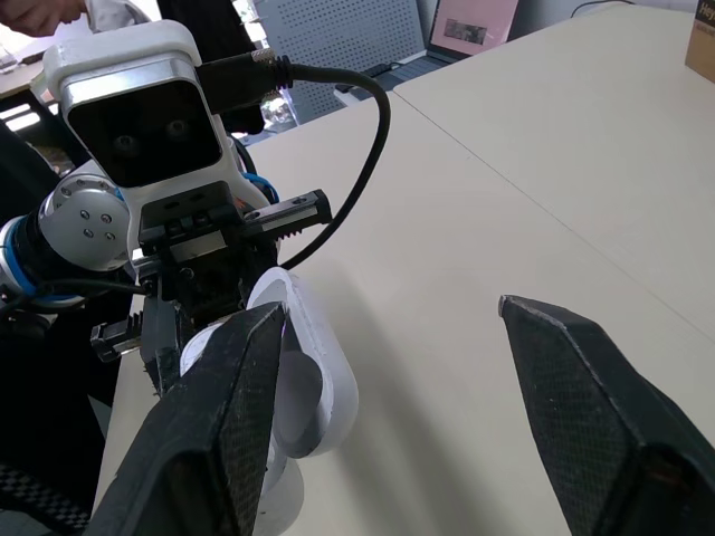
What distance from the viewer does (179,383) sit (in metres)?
0.067

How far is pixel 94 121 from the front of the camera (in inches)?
5.27

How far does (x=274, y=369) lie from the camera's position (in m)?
0.089

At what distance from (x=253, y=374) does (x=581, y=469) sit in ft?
0.182

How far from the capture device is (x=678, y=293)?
0.930ft

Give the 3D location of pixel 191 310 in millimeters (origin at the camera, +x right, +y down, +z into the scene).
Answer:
(-69, 17, 179)

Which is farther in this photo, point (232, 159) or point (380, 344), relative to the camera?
point (380, 344)

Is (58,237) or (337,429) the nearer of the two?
(337,429)

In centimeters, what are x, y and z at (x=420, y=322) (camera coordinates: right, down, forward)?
(4.5, 3.9, 32.3)

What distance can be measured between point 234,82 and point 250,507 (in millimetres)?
138

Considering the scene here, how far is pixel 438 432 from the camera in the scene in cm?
25.9

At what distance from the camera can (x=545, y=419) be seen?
3.22 inches

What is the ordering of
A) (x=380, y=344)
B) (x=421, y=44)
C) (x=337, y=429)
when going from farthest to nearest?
(x=421, y=44)
(x=380, y=344)
(x=337, y=429)

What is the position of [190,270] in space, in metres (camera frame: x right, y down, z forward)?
(-0.069, 0.001, 0.178)

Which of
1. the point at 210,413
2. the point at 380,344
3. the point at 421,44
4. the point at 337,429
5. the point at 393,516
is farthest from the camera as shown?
the point at 421,44

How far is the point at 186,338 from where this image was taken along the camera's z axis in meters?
0.158

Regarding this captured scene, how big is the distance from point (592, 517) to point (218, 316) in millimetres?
157

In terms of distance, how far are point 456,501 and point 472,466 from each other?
21mm

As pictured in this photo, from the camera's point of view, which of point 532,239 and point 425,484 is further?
point 532,239

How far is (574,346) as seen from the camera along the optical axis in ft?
0.234

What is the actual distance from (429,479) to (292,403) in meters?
0.177

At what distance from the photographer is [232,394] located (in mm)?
65

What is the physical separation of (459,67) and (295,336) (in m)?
0.689
